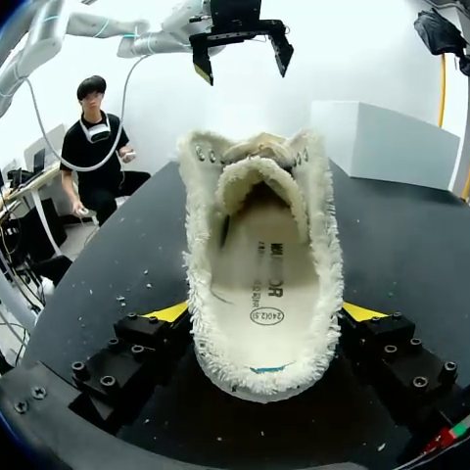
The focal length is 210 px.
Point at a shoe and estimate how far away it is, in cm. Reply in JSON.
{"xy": [263, 257], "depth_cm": 13.6}
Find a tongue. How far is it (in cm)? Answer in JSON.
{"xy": [242, 176], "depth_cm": 11.8}
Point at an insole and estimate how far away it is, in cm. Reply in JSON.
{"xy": [263, 286], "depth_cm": 11.8}
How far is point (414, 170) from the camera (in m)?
0.333
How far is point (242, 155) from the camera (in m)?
0.167
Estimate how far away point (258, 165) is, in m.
0.115
